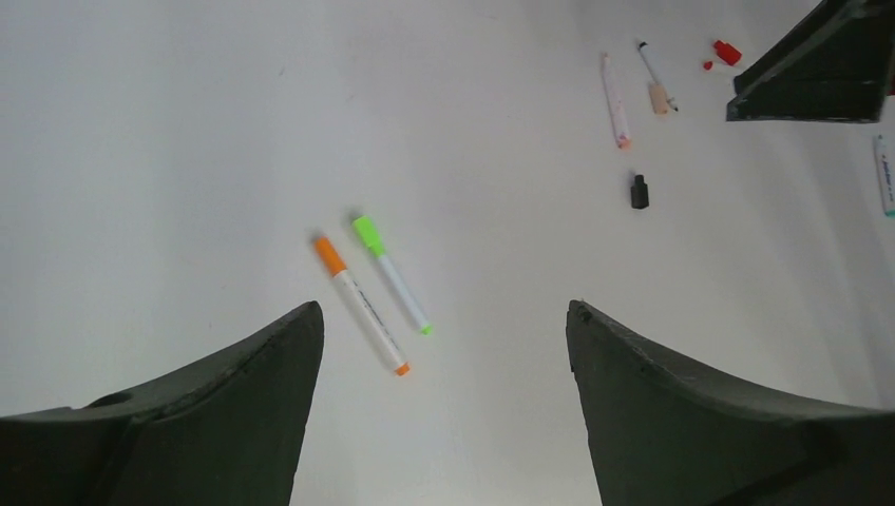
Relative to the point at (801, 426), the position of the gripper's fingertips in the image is higher.
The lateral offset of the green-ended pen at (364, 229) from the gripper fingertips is 0.066 m to the left.
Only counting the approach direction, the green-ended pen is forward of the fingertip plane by 0.164 m.
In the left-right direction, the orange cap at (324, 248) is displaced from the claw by 0.095 m to the left.
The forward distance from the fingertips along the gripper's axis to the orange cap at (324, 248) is 0.147 m.
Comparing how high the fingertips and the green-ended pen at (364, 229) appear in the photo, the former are lower.
